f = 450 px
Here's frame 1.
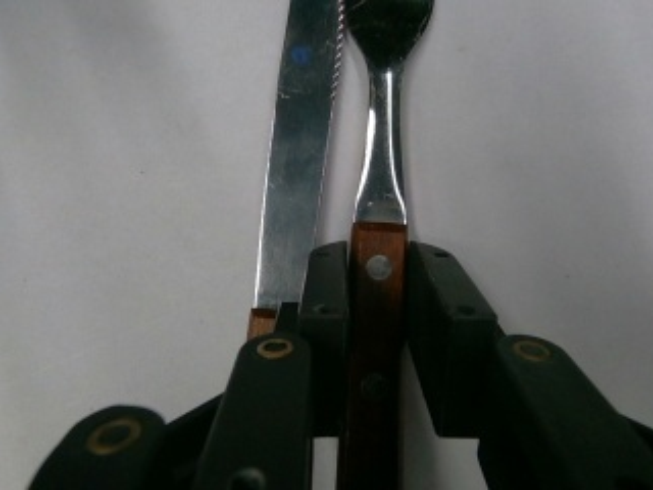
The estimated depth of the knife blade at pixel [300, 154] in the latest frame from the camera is 11 centimeters.
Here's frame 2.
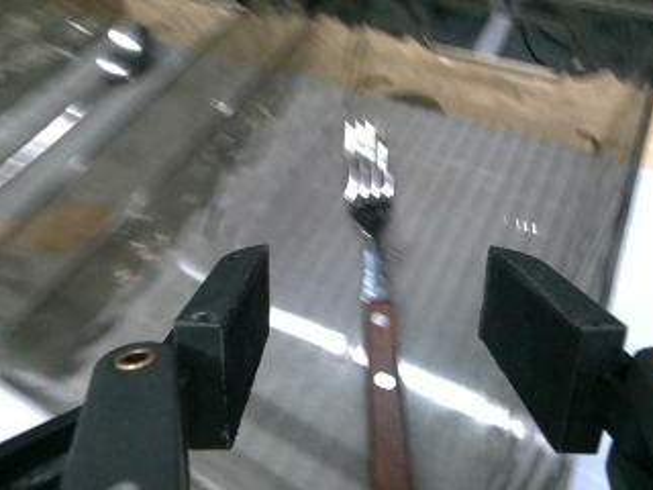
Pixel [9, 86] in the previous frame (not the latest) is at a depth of 12 centimeters.
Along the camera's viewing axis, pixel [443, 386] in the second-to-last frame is 7 centimeters out.
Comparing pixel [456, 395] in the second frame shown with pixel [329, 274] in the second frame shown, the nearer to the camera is pixel [456, 395] in the second frame shown.
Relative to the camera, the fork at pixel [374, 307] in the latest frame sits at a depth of 20 centimeters.
